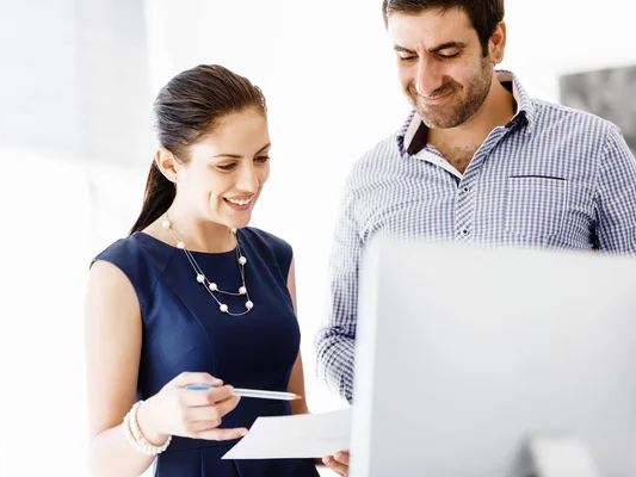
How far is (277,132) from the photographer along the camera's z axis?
392 cm

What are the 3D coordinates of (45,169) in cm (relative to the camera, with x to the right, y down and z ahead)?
(-101, -26, 300)

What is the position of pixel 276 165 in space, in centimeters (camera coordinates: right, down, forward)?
(-20, -36, 392)

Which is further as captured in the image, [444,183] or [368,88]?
[368,88]

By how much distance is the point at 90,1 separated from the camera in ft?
10.9

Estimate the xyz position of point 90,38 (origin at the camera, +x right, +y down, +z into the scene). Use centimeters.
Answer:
(-93, -82, 330)

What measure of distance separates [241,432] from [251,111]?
29.5 inches

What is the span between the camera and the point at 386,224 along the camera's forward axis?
190 centimetres

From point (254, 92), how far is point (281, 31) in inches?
86.0

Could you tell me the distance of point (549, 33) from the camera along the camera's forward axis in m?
3.37

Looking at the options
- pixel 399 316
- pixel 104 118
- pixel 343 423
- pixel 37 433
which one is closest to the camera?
pixel 399 316

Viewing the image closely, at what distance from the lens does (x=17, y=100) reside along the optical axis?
9.37 ft

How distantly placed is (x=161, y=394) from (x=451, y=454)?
2.16 feet

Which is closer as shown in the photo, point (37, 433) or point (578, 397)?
point (578, 397)

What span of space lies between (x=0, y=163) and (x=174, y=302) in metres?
1.36

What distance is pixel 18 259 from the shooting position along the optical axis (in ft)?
9.19

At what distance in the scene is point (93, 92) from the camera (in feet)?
10.8

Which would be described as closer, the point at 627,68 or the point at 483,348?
the point at 483,348

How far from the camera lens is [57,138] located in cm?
308

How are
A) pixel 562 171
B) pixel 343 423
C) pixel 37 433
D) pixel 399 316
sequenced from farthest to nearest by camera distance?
pixel 37 433 → pixel 562 171 → pixel 343 423 → pixel 399 316

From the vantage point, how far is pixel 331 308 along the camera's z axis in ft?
6.52

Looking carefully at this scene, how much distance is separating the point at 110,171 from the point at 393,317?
2753 mm

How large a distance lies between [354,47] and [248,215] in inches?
85.9
